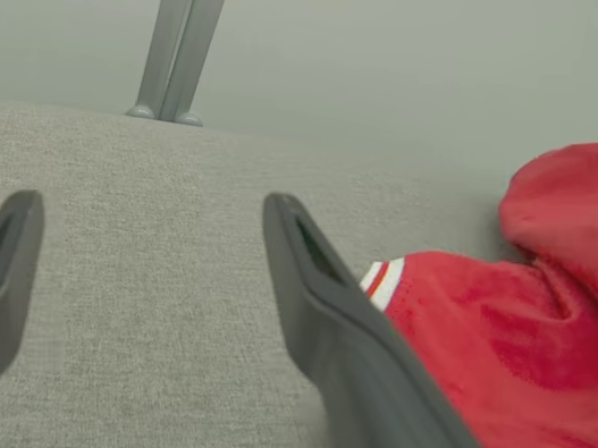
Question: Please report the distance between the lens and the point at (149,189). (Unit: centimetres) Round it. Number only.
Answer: 32

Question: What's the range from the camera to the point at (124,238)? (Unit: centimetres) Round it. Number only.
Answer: 27

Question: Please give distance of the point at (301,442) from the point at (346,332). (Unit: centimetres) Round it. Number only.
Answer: 16

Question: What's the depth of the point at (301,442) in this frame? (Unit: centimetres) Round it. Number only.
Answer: 23

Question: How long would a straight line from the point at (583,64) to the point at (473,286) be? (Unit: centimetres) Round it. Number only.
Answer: 72

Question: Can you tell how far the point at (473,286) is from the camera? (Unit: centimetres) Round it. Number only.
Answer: 31

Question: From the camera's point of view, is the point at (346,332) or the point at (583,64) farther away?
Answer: point at (583,64)

